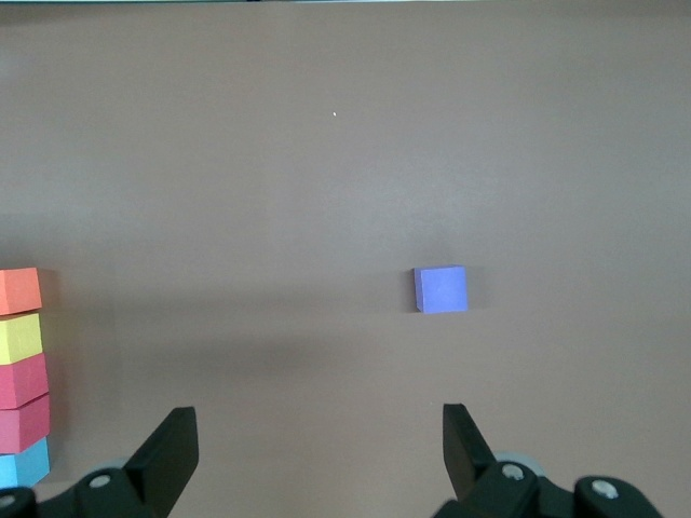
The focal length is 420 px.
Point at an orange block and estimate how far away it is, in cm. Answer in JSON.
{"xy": [19, 294], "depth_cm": 57.8}
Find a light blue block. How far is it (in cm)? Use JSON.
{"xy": [439, 285], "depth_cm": 56.4}
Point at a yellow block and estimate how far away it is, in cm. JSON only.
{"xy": [19, 331], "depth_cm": 57.9}
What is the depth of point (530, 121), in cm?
61.1
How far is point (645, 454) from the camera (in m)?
0.63
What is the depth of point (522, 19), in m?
0.60
